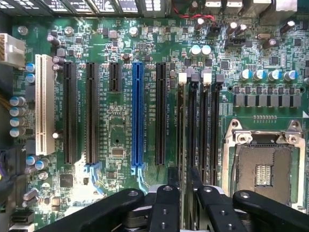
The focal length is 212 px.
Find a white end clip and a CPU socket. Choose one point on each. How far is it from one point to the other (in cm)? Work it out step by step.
White end clip: pixel (182, 78), depth ≈ 18.0 cm
CPU socket: pixel (262, 166), depth ≈ 19.3 cm
Gap across the image ≈ 10.8 cm
Depth gap = 19.3 − 18.0 = 1.3 cm
Total distance = √(gap across the image² + depth gap²) = √(10.8² + 1.3²) = 10.9 cm
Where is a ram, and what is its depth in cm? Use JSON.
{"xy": [182, 140], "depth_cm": 19.0}
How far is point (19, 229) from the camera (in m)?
0.185
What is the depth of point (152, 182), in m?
0.193
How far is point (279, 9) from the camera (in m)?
0.161
